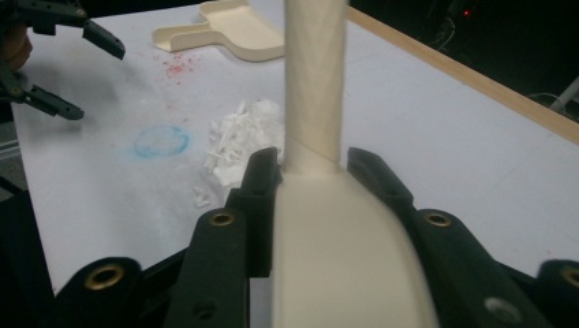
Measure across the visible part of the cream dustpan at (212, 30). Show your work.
Real size ~ 17.8 cm
Edges: (154, 30), (277, 30)
Size in the image = 277 - 154 = 123 px
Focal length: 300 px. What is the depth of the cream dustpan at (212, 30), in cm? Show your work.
Depth = focal length * real size / size in the image = 300 * 17.8 / 123 = 43.4 cm
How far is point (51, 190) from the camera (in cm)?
23.3
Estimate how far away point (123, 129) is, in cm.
28.7
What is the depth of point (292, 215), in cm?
8.2
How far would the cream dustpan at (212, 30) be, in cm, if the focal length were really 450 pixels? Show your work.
Depth = focal length * real size / size in the image = 450 * 17.8 / 123 = 65.1 cm
